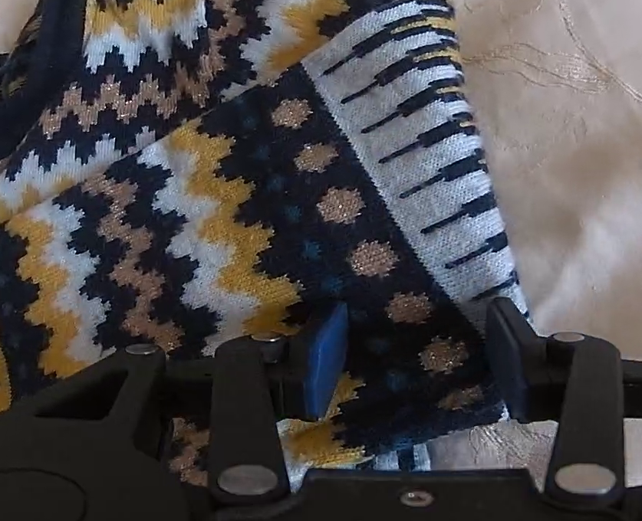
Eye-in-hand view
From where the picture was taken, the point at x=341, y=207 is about 16.2 centimetres away.
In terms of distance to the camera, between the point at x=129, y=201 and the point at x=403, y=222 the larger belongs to the point at x=129, y=201.
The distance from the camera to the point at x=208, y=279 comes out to 17.3 centimetres.
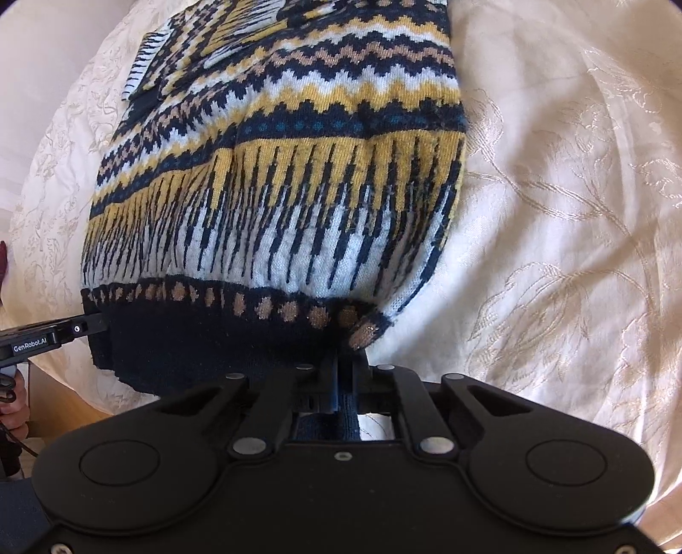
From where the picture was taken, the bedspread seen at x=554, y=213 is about 11.6 centimetres away.
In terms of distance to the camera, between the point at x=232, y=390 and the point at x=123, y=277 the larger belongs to the point at x=123, y=277.
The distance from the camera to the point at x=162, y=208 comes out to 20.9 centimetres.
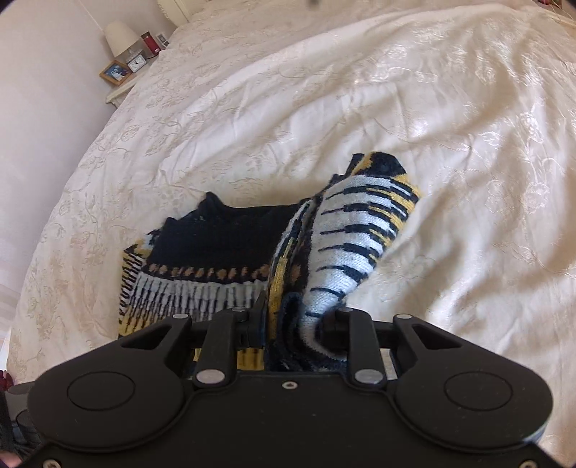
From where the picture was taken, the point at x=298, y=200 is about 30.5 centimetres away.
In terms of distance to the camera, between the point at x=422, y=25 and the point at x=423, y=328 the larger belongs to the point at x=422, y=25.
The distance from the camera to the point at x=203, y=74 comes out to 59.9 centimetres.
